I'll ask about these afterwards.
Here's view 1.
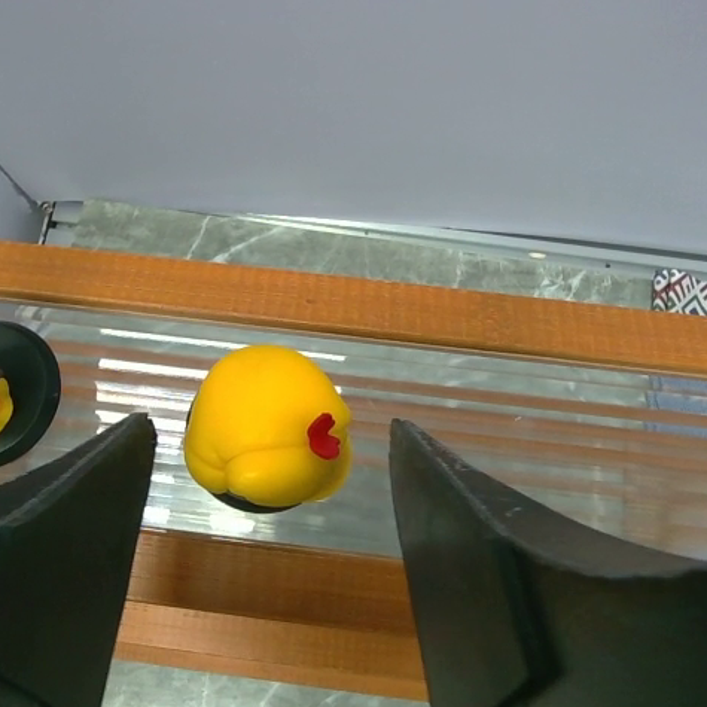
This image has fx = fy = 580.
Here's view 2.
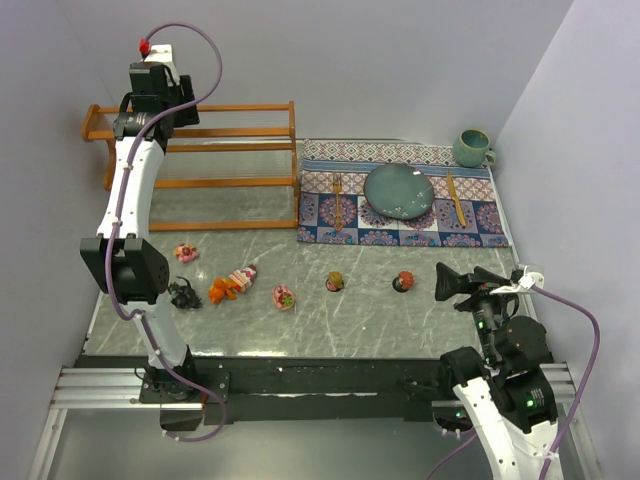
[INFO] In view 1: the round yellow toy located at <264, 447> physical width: 4 cm.
